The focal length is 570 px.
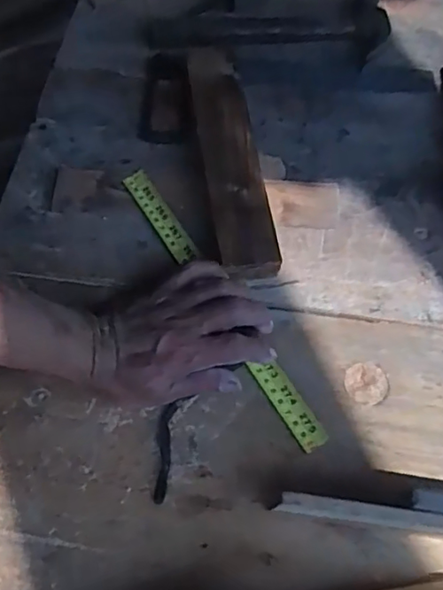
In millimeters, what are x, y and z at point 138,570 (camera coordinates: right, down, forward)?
(-59, 194, 407)

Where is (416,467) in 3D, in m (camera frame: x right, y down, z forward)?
(0.146, 0.129, 0.450)

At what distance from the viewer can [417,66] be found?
0.636m

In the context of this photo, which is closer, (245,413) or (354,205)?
(245,413)

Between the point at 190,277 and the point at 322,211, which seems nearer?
the point at 190,277

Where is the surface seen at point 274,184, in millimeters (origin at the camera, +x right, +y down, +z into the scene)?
(50, -106, 550)

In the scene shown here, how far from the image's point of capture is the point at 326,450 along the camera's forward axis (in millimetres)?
449

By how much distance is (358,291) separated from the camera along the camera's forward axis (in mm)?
513

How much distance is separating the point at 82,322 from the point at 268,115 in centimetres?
30.7

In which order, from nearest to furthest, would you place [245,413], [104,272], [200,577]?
[200,577]
[245,413]
[104,272]

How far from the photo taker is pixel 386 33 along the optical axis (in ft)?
2.093

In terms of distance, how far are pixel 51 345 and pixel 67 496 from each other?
0.390ft

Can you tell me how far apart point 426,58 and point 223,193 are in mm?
316

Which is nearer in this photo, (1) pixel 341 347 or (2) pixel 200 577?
(2) pixel 200 577

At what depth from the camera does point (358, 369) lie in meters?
0.480

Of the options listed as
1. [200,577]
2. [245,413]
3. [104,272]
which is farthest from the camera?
[104,272]

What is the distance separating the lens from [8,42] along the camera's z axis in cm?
130.2

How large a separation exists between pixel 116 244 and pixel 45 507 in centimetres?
22.8

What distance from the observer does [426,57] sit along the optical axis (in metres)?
0.646

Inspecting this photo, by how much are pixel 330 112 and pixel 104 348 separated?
0.357 m

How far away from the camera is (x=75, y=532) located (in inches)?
16.27

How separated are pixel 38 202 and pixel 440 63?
0.464 metres

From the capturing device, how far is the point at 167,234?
0.524 metres
